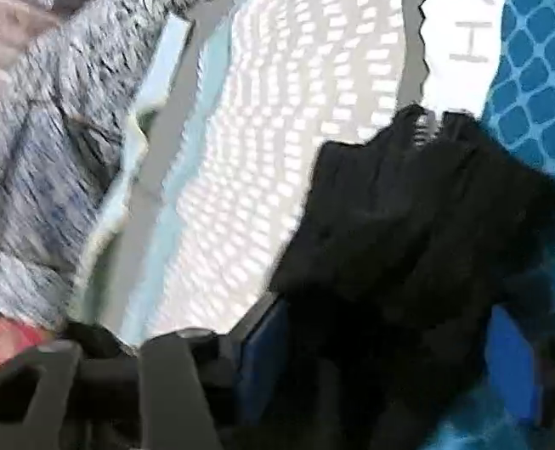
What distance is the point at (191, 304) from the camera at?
399 mm

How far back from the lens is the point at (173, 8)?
764 mm

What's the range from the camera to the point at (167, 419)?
74 mm

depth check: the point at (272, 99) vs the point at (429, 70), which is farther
the point at (272, 99)

